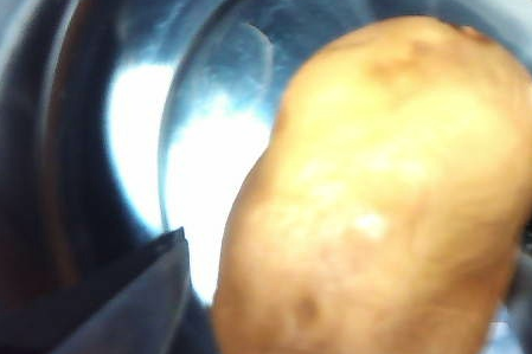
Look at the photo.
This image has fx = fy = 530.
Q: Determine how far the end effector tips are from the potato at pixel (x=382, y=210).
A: approx 4.8 centimetres
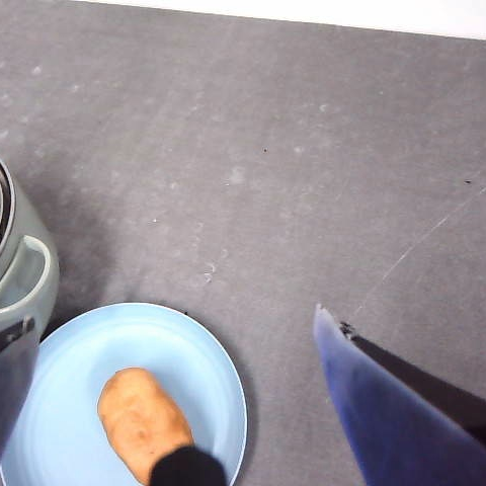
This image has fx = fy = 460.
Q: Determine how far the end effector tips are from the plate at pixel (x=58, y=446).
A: approx 8.2 centimetres
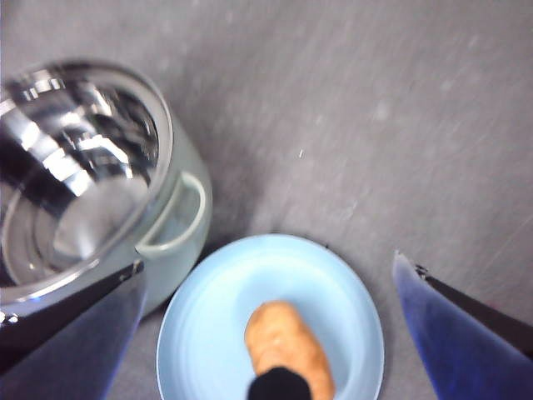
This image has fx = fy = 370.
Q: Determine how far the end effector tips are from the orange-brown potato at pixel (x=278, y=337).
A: approx 18.4 centimetres
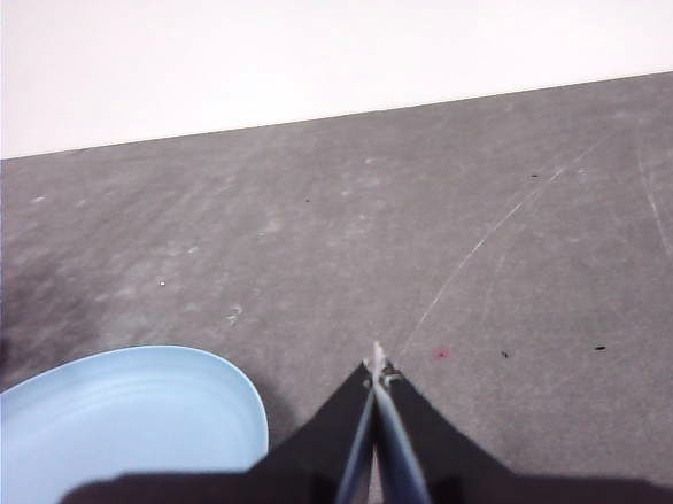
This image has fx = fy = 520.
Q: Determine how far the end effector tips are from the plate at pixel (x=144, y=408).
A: approx 22.5 centimetres
